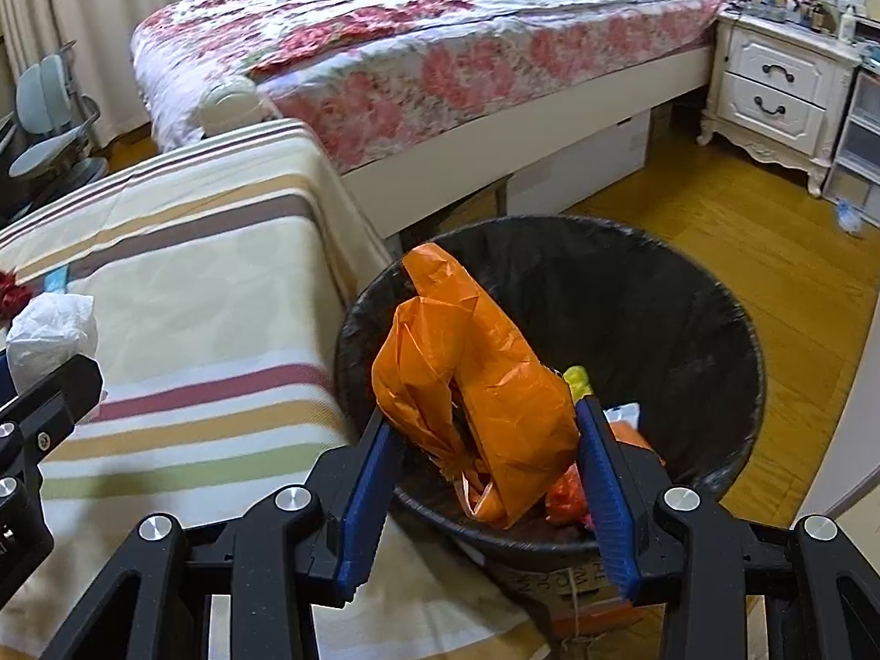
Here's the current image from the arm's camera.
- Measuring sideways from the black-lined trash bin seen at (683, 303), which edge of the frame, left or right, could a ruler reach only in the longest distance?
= left
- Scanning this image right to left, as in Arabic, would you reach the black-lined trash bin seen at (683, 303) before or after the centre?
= before
